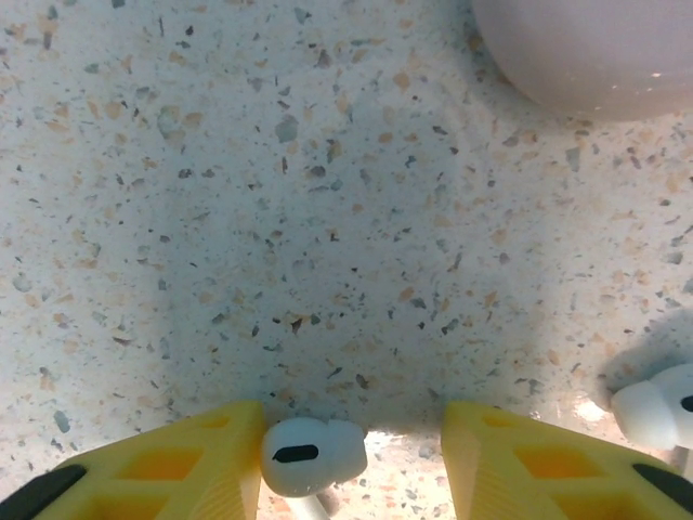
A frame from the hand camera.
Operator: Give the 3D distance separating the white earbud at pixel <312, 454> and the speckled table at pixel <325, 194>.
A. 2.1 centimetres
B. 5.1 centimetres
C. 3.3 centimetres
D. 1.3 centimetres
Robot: B
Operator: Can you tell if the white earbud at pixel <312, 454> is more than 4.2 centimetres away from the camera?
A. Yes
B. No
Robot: A
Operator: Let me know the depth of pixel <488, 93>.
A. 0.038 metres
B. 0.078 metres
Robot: B
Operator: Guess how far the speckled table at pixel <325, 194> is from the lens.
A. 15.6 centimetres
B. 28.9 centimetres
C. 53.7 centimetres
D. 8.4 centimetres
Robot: D
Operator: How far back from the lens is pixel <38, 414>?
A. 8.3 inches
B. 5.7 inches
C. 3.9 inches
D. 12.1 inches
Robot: C
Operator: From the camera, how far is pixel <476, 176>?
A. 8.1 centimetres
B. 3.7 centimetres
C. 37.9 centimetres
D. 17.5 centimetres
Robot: A
